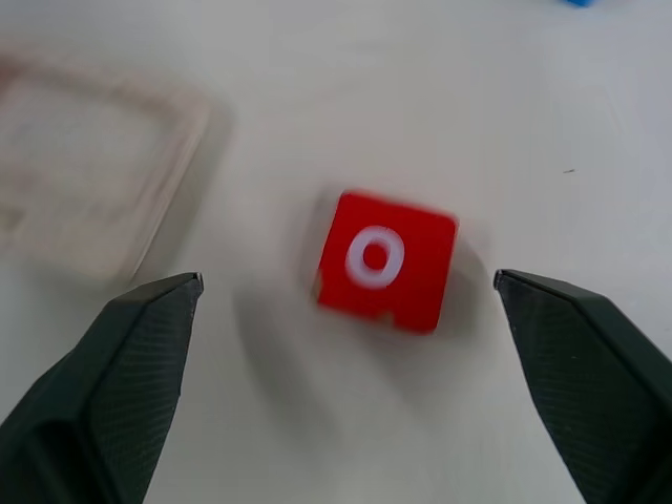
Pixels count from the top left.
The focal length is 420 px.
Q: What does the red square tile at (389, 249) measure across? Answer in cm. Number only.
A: 3.6
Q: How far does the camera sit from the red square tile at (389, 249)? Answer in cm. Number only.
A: 12.1
